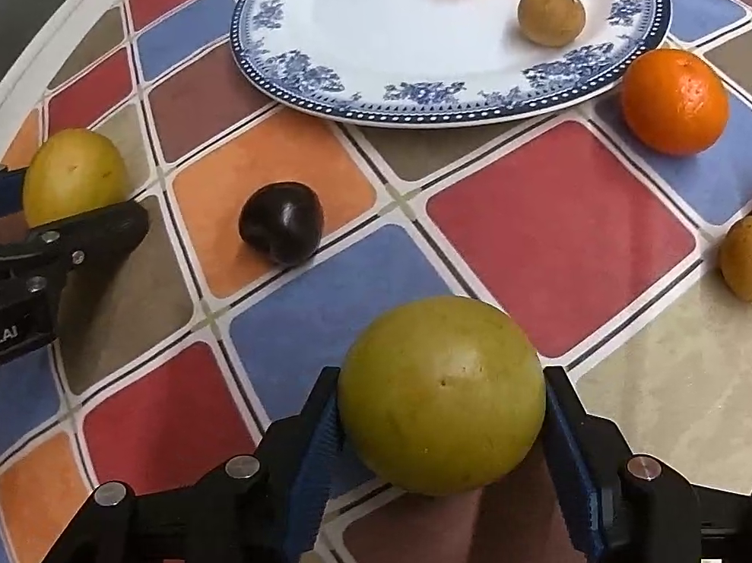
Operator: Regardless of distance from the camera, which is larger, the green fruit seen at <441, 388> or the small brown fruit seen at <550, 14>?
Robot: The green fruit
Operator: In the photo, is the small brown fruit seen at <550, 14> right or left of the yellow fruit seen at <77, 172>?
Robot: Right
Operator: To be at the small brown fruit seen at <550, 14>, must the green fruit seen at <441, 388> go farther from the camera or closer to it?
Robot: Farther
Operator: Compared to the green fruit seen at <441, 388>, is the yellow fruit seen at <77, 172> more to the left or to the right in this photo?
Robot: Left
